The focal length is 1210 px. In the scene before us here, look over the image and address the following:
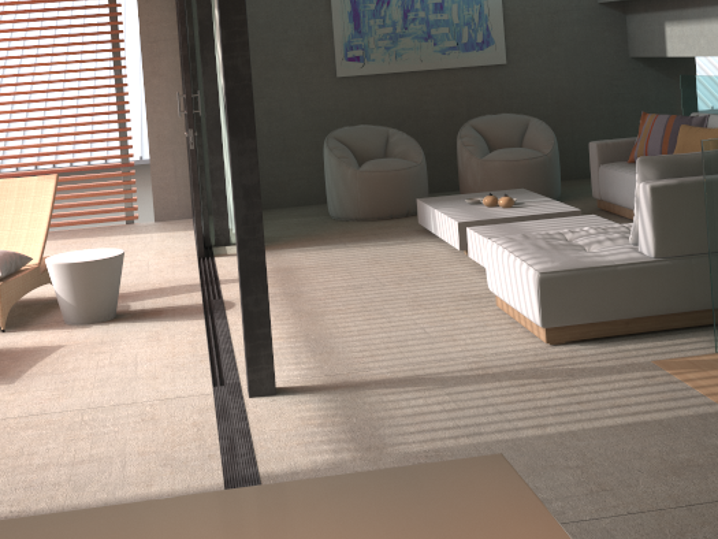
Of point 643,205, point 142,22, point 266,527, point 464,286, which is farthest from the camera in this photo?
point 142,22

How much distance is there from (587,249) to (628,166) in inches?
135

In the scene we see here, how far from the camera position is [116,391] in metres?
5.89

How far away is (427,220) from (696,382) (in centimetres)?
445

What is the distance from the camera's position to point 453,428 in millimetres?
4897

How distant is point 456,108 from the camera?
1197 centimetres

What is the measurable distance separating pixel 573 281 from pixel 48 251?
5838 millimetres

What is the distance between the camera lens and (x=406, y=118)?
1191 centimetres

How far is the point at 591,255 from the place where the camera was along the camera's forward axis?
20.1 ft

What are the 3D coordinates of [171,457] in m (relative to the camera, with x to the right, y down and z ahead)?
(-0.73, 0.72, 4.90)

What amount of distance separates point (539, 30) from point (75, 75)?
711cm

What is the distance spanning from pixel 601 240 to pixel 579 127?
5.96m

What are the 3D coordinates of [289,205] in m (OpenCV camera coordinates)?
(-0.68, -0.62, 11.89)

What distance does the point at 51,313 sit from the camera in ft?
25.6

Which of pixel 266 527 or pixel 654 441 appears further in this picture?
pixel 654 441

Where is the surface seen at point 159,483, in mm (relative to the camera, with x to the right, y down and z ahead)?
(-731, 772, 4625)

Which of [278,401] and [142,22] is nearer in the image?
[278,401]

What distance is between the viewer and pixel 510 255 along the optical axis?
6346 mm

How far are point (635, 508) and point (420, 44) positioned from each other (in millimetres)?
8335

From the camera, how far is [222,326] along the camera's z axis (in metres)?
6.98

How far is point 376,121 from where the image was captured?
11.9m

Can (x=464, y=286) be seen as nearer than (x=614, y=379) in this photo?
No

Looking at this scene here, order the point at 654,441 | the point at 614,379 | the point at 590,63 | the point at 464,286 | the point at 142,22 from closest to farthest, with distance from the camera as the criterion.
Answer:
1. the point at 654,441
2. the point at 614,379
3. the point at 464,286
4. the point at 142,22
5. the point at 590,63
